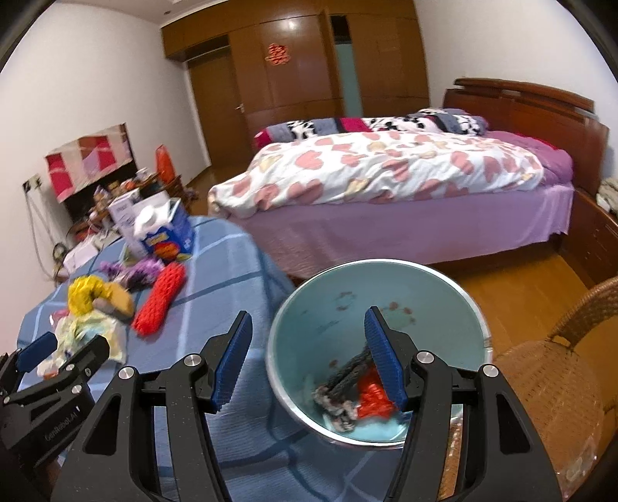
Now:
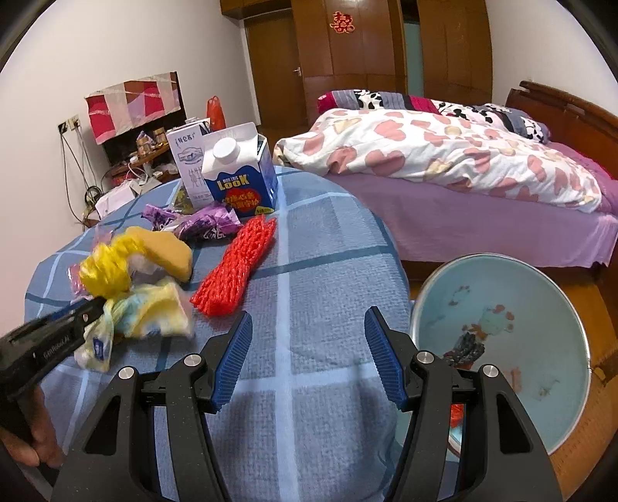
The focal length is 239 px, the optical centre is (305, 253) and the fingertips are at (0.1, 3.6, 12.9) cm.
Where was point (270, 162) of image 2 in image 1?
[184, 218]
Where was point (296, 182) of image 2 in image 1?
[208, 230]
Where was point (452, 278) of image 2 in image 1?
[326, 287]
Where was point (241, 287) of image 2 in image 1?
[159, 315]
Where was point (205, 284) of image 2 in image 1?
[138, 316]
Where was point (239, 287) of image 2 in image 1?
[158, 315]
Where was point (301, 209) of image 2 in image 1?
[207, 252]
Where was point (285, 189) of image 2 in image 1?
[200, 236]
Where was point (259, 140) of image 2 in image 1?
[172, 203]
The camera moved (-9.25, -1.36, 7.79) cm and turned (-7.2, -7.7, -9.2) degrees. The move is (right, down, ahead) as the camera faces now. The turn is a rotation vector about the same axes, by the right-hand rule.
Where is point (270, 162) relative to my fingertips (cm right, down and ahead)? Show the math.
In image 1: (184, 218)
Lens distortion: too large to triangulate
Estimated depth ≈ 29.9 cm
Right of the camera ≈ -4.7 cm
Down from the camera ≈ -12.0 cm
Offset = (right, down, depth) - fingertips = (-4.7, -12.0, 29.9) - (0.1, 3.6, 12.9) = (-4.8, -15.6, 17.0) cm
Would closing now pinch that exact spot? no
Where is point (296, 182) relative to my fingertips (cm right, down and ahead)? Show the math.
In image 1: (208, 230)
Lens distortion: too large to triangulate
Estimated depth ≈ 33.6 cm
Right of the camera ≈ -1.3 cm
Down from the camera ≈ -10.3 cm
Offset = (right, down, depth) - fingertips = (-1.3, -10.3, 33.6) - (0.1, 3.6, 12.9) = (-1.4, -13.9, 20.7) cm
Would closing now pinch that exact spot? no
